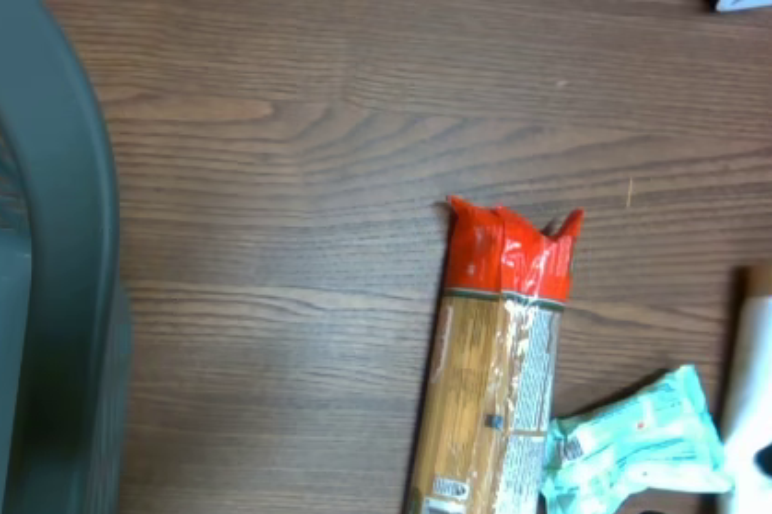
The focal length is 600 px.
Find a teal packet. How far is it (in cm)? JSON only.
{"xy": [631, 448], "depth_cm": 38.8}
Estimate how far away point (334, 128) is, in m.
0.399
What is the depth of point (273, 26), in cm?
39.4
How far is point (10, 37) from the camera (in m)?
0.126
